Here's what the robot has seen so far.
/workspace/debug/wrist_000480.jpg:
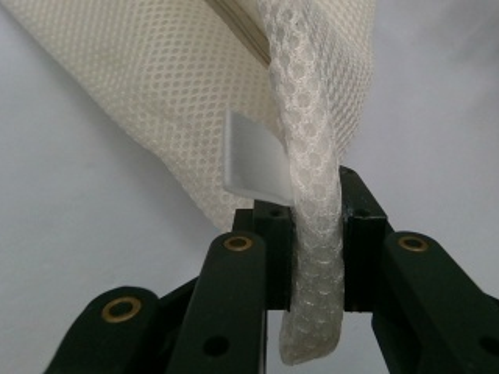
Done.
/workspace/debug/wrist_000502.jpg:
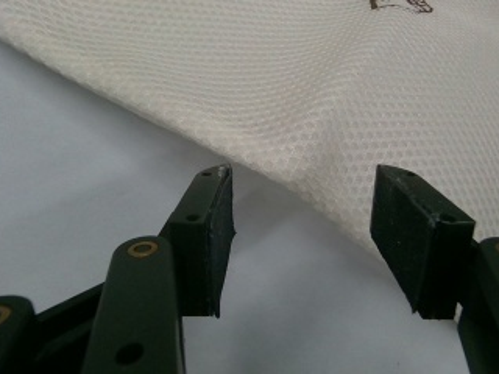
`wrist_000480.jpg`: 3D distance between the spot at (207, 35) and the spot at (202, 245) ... 10.2 centimetres
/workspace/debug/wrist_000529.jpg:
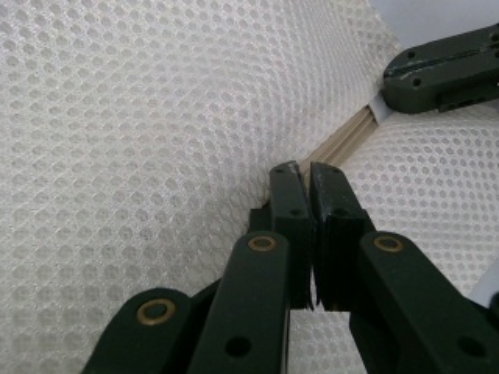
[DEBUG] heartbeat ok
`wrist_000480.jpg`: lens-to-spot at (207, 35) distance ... 16.4 centimetres
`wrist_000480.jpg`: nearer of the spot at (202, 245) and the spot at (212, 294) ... the spot at (212, 294)
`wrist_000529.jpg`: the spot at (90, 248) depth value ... 10.1 centimetres
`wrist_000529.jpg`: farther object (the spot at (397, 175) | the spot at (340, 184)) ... the spot at (397, 175)
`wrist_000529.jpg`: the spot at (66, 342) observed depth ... 9.6 centimetres
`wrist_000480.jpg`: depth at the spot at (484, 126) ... 22.8 centimetres
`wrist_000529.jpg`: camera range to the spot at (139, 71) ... 11.3 centimetres
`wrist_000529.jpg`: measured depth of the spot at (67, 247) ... 10.0 centimetres
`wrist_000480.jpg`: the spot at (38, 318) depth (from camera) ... 14.5 centimetres
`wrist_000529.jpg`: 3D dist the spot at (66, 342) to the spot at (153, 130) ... 6.6 centimetres
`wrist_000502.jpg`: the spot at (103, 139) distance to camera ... 13.6 centimetres
